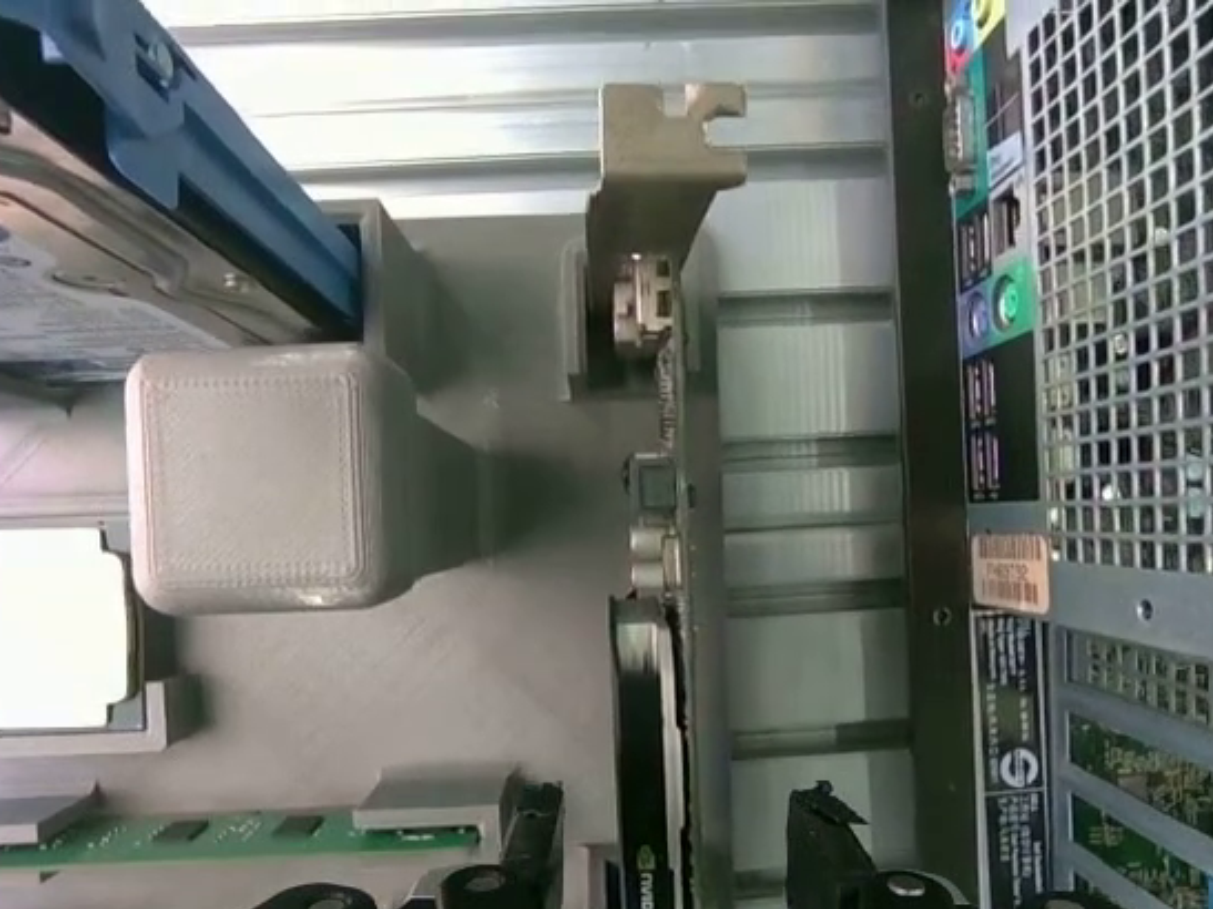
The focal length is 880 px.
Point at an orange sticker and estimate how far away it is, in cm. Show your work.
Location: (1007, 575)
Edges: (1011, 533), (1011, 610)
Span in the image = 610 − 533 = 77 px
Actual span ≈ 1.8 cm
Depth = focal length × actual span ÷ span in the image = 880 × 1.8 ÷ 77 = 20.6 cm
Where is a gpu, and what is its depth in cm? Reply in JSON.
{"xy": [648, 885], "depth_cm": 16.1}
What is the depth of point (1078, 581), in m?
0.174
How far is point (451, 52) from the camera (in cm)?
23.7
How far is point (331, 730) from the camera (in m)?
0.233
